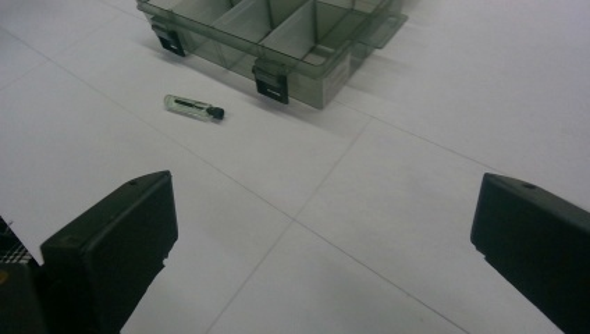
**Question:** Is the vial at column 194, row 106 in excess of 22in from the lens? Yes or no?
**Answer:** no

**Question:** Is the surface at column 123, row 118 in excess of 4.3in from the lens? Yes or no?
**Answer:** yes

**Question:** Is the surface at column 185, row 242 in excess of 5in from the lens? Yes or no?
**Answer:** yes

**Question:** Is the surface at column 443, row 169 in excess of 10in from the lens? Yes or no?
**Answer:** no

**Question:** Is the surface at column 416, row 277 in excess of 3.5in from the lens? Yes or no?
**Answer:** yes

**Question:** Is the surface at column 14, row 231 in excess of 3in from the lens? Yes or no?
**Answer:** yes

